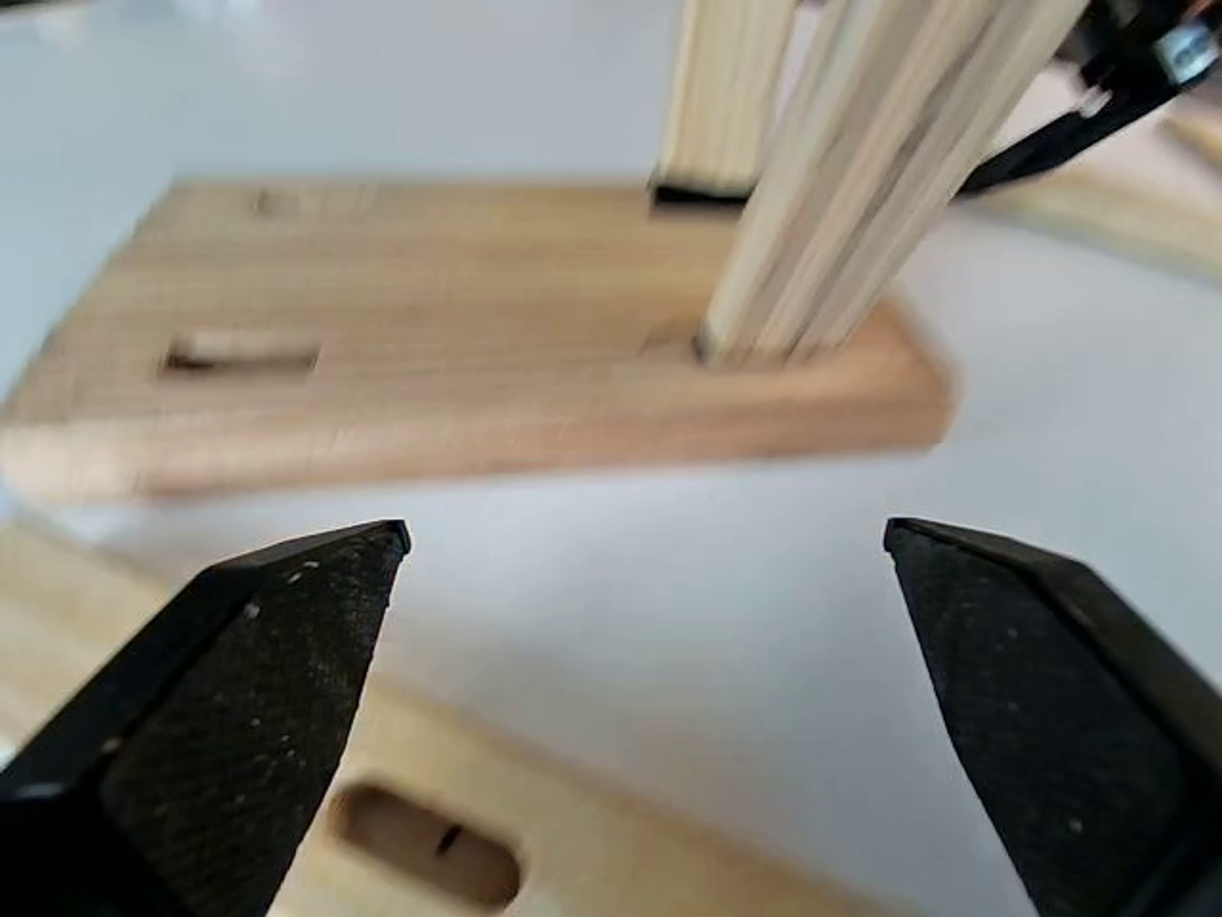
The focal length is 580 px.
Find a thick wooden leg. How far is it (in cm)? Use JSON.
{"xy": [909, 85], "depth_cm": 9.9}
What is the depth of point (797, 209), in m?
0.119
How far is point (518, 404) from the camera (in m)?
0.141
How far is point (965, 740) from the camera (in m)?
0.077
